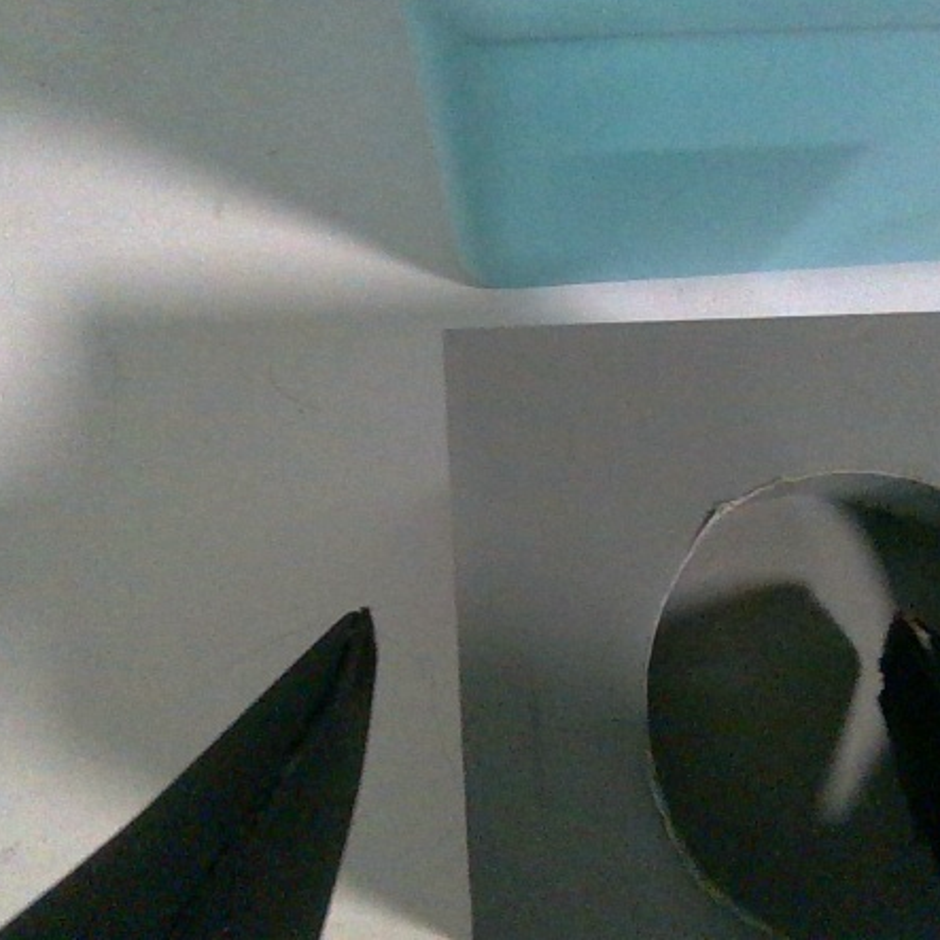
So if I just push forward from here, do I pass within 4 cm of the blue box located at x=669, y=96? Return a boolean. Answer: false
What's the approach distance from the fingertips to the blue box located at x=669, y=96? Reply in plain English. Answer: The blue box located at x=669, y=96 lies ahead of the gripper tips, along the gripper axis, by 0.047 m.
